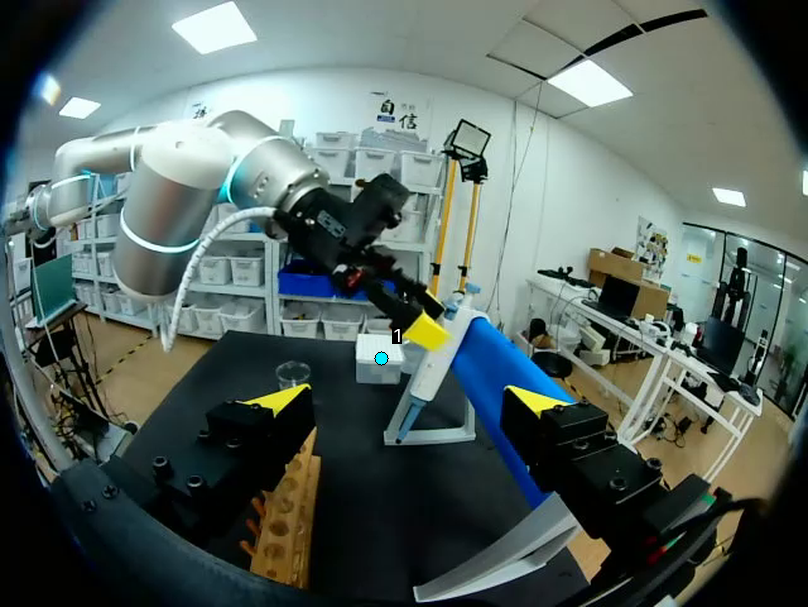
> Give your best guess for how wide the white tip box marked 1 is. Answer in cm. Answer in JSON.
{"answer_cm": 10.6}
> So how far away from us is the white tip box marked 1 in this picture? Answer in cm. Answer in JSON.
{"answer_cm": 57.3}
